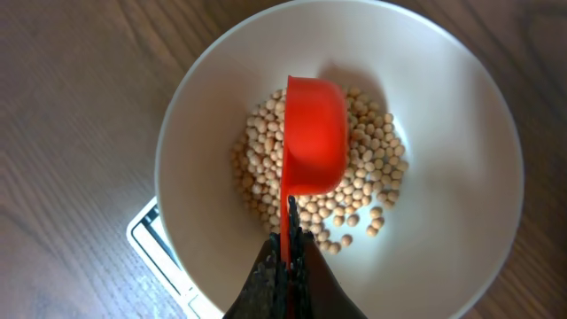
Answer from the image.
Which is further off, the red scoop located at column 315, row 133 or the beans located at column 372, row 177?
The beans
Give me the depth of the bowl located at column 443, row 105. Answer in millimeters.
Roughly 150mm
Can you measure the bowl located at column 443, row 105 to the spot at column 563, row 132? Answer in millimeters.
Roughly 148mm
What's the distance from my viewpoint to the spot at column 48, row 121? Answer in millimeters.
Roughly 260mm
